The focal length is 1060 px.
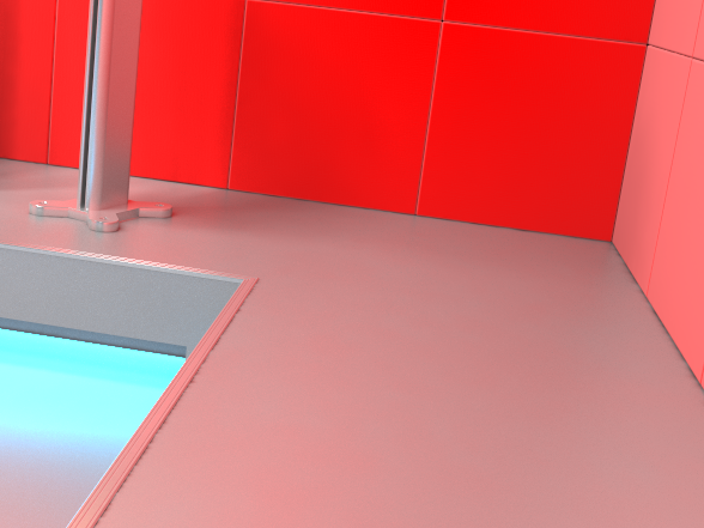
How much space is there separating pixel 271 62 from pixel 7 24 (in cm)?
71

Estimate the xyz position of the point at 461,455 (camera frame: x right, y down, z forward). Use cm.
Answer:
(14, 25, 140)

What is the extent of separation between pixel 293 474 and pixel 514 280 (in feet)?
3.56

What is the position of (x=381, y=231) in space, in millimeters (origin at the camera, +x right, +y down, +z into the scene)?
(69, -78, 2547)

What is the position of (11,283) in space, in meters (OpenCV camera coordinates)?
(-0.67, 0.04, 2.07)

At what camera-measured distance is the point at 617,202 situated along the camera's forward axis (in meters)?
2.71

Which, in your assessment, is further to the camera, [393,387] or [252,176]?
[252,176]

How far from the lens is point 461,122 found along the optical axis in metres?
2.69

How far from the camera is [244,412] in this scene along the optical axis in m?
1.44

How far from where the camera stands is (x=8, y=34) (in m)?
2.74

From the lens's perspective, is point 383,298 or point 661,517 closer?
point 661,517

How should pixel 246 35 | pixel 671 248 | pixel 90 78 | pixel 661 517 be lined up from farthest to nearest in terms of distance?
pixel 246 35 > pixel 90 78 > pixel 671 248 > pixel 661 517

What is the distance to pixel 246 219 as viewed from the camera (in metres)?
2.50

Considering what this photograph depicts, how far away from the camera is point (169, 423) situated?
1373mm

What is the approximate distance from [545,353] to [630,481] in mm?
461

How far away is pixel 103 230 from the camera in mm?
2230

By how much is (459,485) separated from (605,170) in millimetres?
1550

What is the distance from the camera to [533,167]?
2.71m

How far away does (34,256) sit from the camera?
2.05 meters

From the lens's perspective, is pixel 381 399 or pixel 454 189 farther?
pixel 454 189

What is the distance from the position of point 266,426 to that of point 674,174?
113cm

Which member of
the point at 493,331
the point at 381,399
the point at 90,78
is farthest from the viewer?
the point at 90,78

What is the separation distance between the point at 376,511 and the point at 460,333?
2.28 ft
